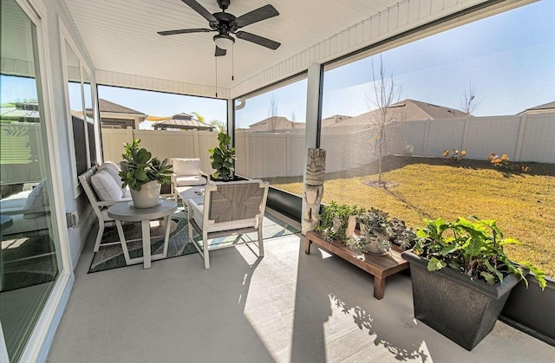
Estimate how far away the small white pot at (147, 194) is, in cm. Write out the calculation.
Opposite edges: (130, 189), (160, 189)
Real span ≈ 33.2 cm
Span in pixels = 160 − 130 = 30 px
Focal length ≈ 250 px
Distance from the camera = focal length × real span / span in pixels = 250 × 33.2 / 30 = 276.7 cm
